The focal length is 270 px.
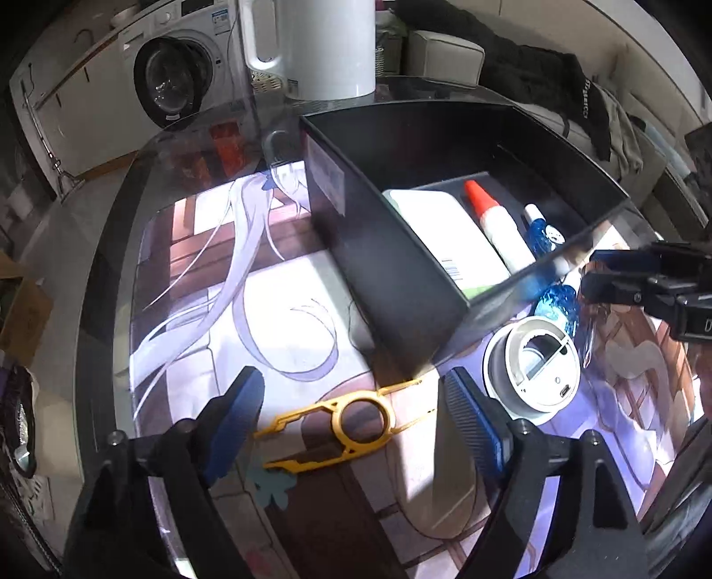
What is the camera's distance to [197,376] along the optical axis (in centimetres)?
11.8

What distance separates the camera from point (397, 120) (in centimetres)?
13.2

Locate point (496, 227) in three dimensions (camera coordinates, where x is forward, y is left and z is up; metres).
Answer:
(0.145, -0.085, 0.041)

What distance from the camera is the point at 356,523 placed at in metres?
0.09

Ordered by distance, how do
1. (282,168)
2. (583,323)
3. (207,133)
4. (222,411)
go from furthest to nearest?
(207,133)
(282,168)
(583,323)
(222,411)

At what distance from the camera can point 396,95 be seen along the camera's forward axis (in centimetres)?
32.8

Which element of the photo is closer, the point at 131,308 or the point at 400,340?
the point at 400,340

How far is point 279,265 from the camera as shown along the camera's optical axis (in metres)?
0.15

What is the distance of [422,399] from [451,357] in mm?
23

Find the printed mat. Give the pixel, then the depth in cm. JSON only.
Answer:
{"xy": [276, 285], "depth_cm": 14.6}

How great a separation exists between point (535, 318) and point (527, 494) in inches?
3.89

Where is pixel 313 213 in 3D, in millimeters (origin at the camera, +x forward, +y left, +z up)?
(159, 25, 50)

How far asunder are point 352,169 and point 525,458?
101 millimetres

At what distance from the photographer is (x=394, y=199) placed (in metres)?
0.14

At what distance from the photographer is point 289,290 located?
0.14 m

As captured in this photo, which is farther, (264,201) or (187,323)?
(264,201)

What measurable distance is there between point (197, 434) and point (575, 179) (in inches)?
9.72

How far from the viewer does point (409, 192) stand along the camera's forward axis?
0.15 metres
